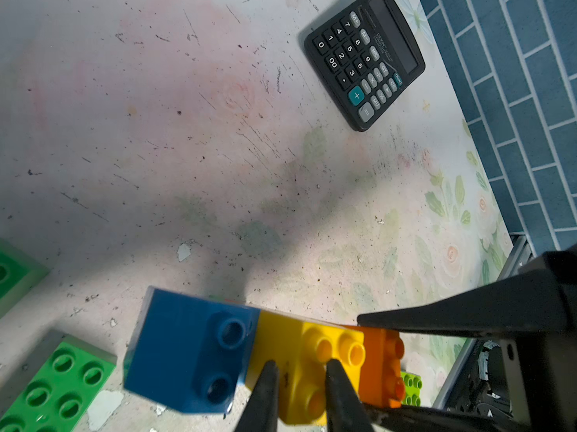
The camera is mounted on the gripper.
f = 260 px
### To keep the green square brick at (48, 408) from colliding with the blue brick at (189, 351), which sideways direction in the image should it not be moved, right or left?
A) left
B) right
B) right

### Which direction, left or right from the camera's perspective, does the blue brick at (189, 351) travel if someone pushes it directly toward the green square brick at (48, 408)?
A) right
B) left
B) left

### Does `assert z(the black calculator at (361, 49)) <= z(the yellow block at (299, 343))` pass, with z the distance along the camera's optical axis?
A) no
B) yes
A) no

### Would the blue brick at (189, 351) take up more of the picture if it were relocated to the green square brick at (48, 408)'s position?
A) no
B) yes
A) no

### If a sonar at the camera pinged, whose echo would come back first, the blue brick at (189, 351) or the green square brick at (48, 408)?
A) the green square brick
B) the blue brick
B) the blue brick

